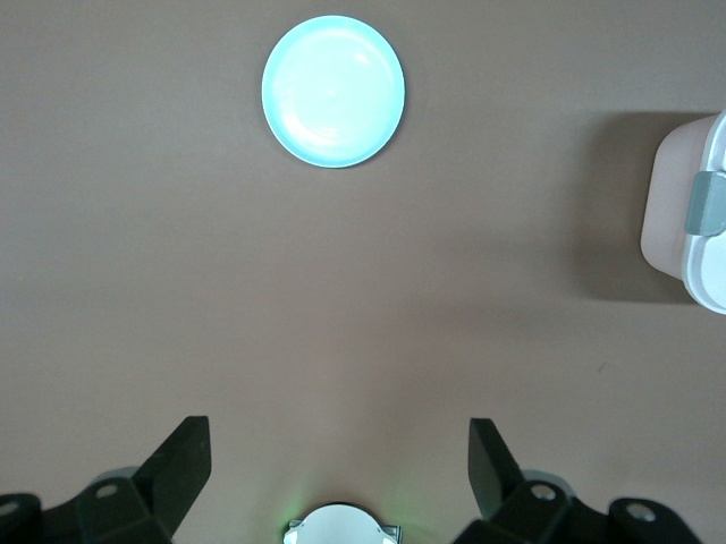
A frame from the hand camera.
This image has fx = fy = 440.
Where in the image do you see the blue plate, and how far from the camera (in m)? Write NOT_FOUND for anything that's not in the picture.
column 334, row 91, 0.576 meters

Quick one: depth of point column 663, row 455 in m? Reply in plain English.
Maybe 0.685 meters.

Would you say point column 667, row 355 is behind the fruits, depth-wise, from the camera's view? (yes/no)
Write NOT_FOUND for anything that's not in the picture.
NOT_FOUND

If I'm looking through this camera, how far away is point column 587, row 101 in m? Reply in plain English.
That's 0.573 meters.

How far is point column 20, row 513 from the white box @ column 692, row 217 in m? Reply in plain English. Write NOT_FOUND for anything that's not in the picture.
Close to 0.566 meters.

